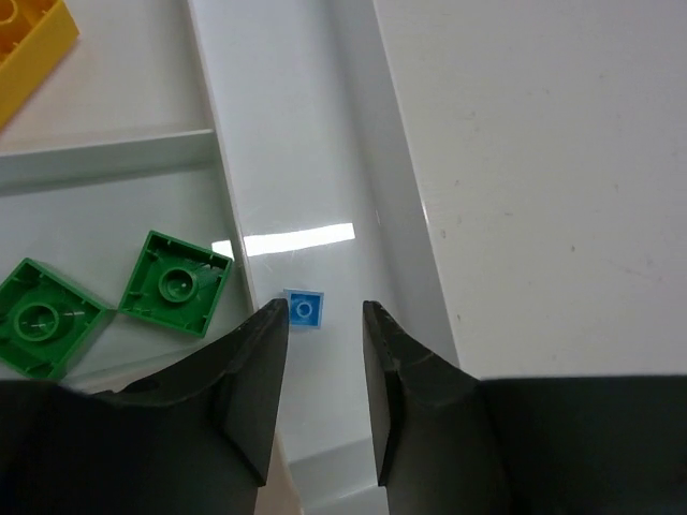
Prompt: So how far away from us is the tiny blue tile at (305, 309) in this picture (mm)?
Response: 184 mm

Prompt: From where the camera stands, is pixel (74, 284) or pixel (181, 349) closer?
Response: pixel (74, 284)

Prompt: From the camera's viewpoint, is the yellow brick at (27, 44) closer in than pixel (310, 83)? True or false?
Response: true

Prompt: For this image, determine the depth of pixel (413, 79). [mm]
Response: 223 mm

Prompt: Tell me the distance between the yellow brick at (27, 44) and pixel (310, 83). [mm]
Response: 112 mm

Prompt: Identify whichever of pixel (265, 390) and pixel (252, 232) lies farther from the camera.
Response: pixel (252, 232)

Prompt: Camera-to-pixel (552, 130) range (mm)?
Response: 248 mm

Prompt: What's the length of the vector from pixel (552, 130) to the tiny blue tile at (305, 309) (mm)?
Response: 184 mm

